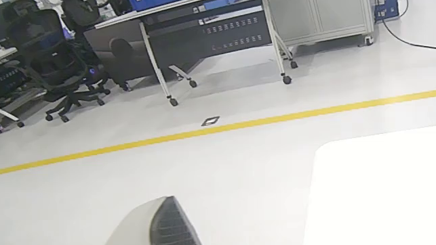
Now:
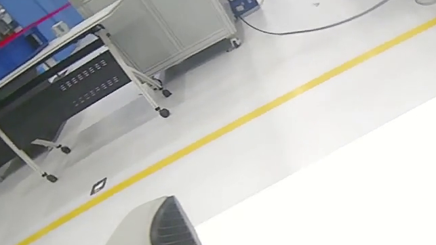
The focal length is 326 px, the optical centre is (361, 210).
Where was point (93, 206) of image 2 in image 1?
[199, 135]
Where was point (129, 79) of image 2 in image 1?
[271, 41]
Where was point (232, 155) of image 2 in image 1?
[335, 132]
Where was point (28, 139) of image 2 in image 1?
[167, 62]
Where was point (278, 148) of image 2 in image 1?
[380, 139]
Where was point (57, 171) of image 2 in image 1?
[179, 98]
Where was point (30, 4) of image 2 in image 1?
out of view
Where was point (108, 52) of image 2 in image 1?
[262, 12]
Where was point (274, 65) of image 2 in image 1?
[399, 68]
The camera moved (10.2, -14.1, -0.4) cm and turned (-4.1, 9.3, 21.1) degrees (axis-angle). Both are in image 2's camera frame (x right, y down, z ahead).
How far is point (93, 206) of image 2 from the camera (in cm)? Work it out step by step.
Same point in image 1: (199, 135)
Lens distortion: too large to triangulate
Depth ≈ 206.0 cm
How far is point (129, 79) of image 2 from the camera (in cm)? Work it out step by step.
Same point in image 1: (271, 41)
Lens distortion: too large to triangulate
Depth ≈ 238.0 cm
